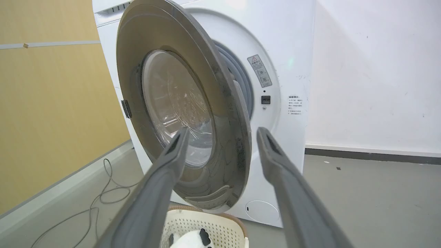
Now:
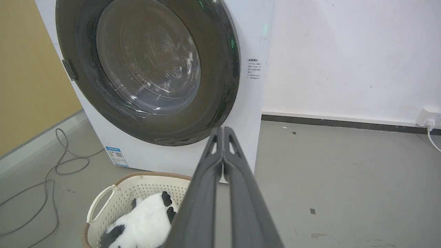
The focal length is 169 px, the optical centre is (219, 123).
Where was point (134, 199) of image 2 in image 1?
[171, 234]
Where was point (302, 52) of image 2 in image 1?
[339, 84]
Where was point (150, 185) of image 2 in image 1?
[188, 221]
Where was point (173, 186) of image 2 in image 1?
[210, 224]
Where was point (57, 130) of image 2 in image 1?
[104, 160]
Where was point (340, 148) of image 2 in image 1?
[396, 186]
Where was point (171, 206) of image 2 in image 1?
[209, 245]
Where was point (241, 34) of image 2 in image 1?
[281, 74]
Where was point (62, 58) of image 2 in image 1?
[121, 98]
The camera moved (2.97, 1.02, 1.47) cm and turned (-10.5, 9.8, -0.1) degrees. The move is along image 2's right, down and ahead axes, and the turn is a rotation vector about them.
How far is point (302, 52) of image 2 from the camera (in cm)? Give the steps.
Same point in image 1: (339, 84)
Lens distortion: small
Without the rotation = (339, 84) rotated by (10.5, -9.8, 0.1) degrees = (305, 56)
Shift in y = 56 - 52 = 4 px, too small to triangulate
Depth ~ 81.2 cm
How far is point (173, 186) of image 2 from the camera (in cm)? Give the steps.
Same point in image 1: (210, 224)
Lens distortion: small
Without the rotation = (210, 224) rotated by (10.5, -9.8, 0.1) degrees = (182, 187)
Shift in x = 182 - 173 = 9 px, too small to triangulate
Depth ~ 56.9 cm
